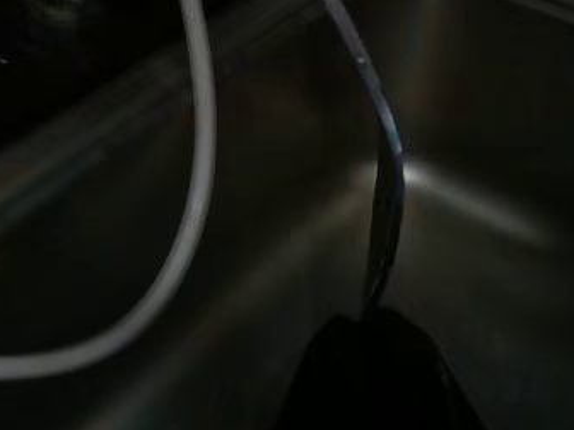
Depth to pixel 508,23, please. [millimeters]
roughly 436 mm
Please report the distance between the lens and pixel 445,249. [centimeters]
roughly 50.7 cm
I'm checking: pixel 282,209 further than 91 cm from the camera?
no
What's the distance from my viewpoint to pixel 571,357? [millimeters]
roughly 455 mm
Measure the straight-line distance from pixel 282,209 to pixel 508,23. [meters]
roughly 0.187 m
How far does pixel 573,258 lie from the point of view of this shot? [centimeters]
roughly 50.1 cm
